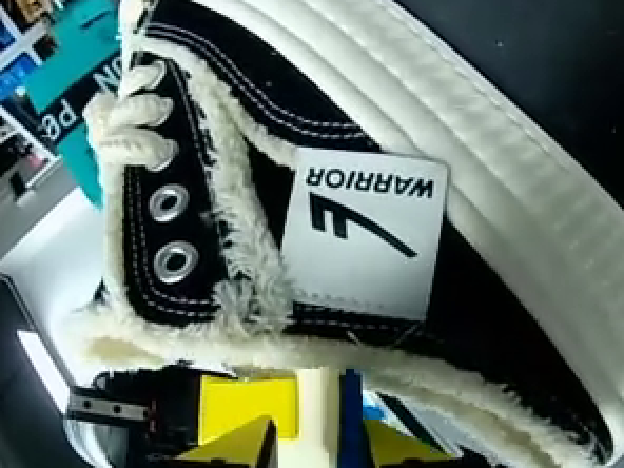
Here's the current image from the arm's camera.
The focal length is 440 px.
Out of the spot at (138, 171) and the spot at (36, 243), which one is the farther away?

spot at (36, 243)

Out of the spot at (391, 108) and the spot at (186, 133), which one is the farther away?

spot at (186, 133)

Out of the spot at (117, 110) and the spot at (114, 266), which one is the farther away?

spot at (117, 110)

